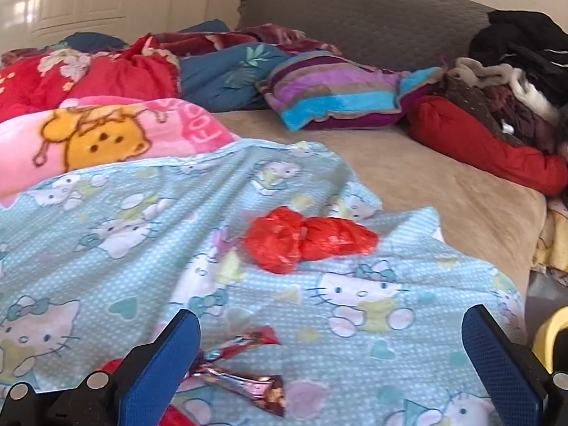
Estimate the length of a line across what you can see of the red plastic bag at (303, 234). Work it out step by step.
True size ≈ 12.7 cm
Edges: (246, 249), (355, 222)
Size in the image = √((355 − 246)² + (249 − 222)²) = 112 px
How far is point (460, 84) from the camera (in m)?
0.822
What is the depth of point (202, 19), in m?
2.386
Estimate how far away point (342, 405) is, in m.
0.221
